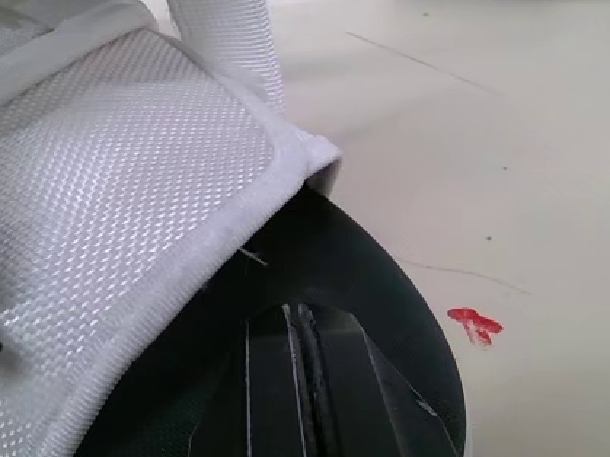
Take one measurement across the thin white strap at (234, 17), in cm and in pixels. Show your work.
True size ≈ 2.3 cm
Opposite edges: (177, 29), (267, 11)
Apparent size = √((267 - 177)² + (29 - 11)²) = 92 px
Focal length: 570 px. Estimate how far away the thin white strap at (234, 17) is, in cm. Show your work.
Distance = focal length × true size / apparent size = 570 × 2.3 / 92 = 14.2 cm
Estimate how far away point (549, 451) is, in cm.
12.1
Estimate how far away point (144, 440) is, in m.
0.09
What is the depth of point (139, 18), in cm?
14.5
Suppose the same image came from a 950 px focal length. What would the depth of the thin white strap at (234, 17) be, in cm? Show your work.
Distance = focal length × true size / apparent size = 950 × 2.3 / 92 = 23.8 cm
